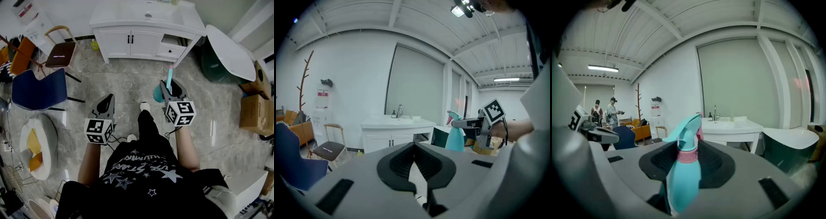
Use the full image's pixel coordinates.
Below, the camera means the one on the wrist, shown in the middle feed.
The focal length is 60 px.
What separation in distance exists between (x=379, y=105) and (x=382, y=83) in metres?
0.40

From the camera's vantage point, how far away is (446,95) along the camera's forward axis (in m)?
1.70

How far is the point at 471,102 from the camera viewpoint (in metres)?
2.31

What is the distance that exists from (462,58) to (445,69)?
0.82 m

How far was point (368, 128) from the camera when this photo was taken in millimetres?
571

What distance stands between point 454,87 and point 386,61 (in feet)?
7.14

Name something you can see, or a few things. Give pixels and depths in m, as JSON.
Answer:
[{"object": "spray bottle", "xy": [455, 136], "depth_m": 0.208}]

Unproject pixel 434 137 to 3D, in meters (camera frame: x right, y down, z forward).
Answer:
(0.430, 0.577, 1.205)

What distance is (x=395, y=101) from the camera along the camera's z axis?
129.7 centimetres

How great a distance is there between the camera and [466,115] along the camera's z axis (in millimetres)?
2462

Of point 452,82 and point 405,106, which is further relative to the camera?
point 452,82

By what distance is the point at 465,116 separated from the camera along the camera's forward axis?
248.6 centimetres

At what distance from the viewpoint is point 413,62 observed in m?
1.40

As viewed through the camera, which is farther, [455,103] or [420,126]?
[455,103]

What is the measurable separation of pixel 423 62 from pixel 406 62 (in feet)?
1.55

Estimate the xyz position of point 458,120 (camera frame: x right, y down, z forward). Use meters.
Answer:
(0.173, 0.044, 0.215)

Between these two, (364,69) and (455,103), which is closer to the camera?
(364,69)

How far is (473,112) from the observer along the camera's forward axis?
7.834 ft
